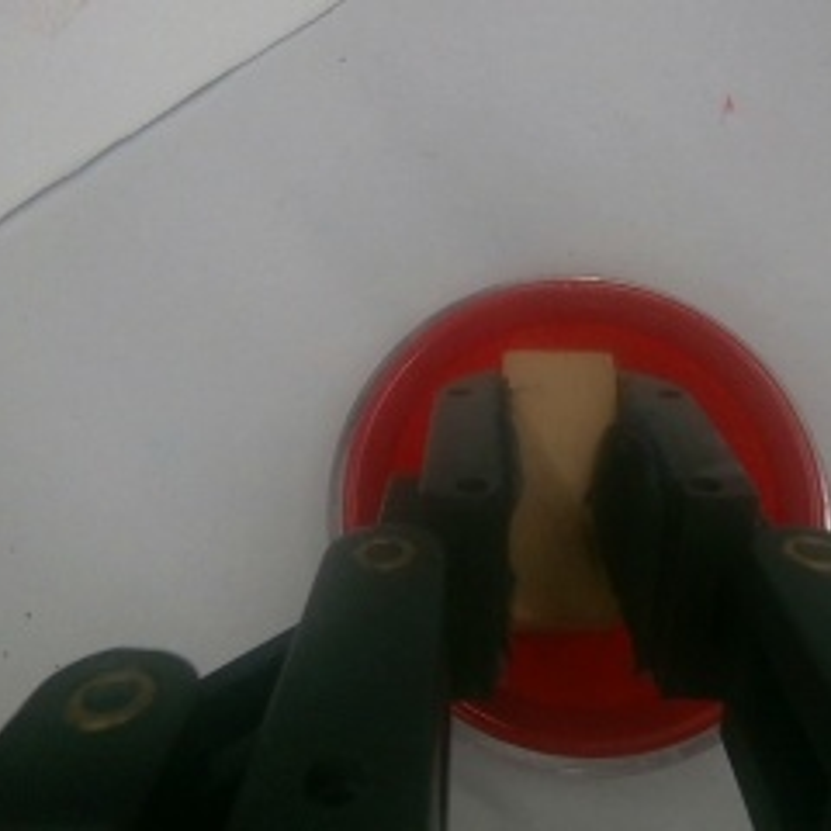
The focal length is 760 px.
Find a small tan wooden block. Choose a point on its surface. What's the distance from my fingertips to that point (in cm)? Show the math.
Where the fingertips would meet: at (556, 458), depth ≈ 11.2 cm
Small tan wooden block: at (562, 382), depth ≈ 9.9 cm
Ahead = object depth - fingertip depth = 9.9 - 11.2 = -1.3 cm
Right of the fingertips ≈ 0.0 cm
Down from the fingertips ≈ -1.1 cm
Straight-line distance = √(ahead² + right² + down²) = √((-1.3)² + 0.0² + (-1.1)²) = 1.7 cm
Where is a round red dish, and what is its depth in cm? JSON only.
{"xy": [576, 708], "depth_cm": 10.9}
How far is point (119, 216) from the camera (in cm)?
14.5
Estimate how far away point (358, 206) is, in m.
0.148
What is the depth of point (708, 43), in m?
0.165
